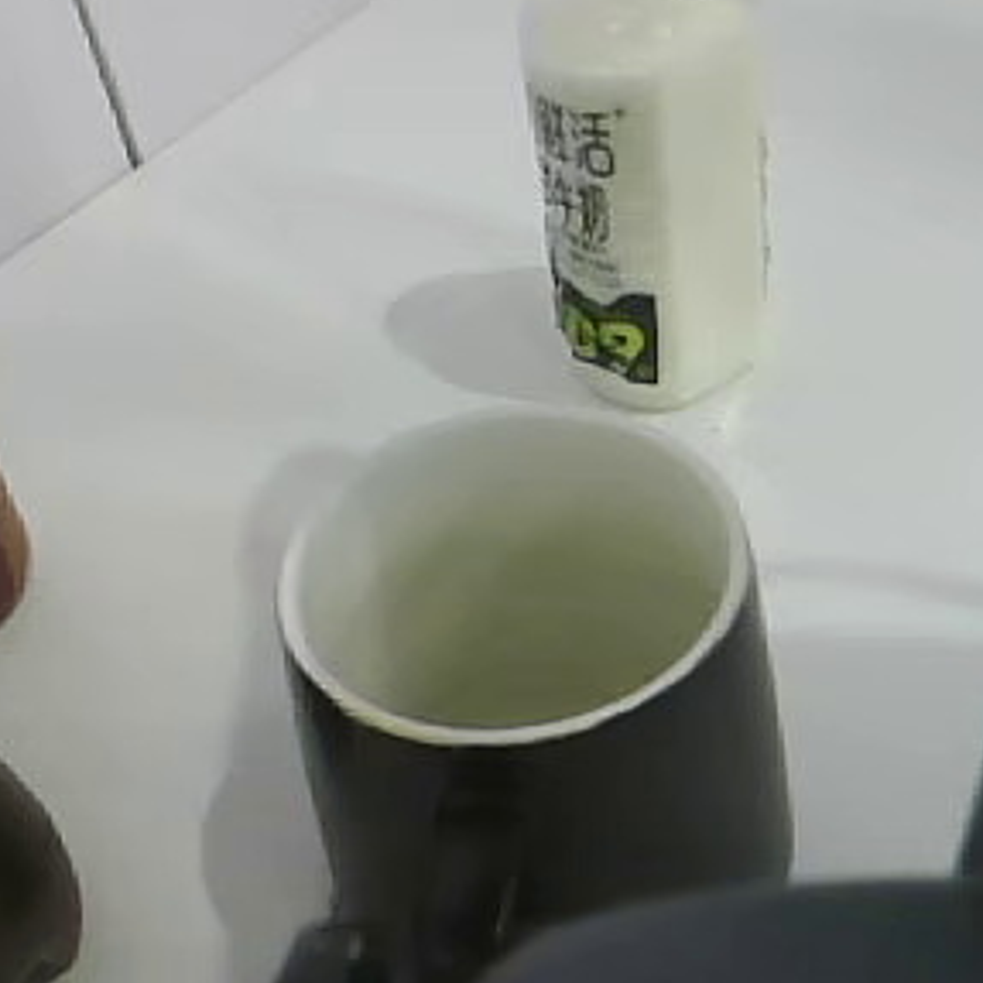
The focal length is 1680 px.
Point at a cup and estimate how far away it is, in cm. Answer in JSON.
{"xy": [515, 607], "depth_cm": 32.3}
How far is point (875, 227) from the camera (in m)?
0.47
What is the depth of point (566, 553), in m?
0.32
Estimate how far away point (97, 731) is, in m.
0.39
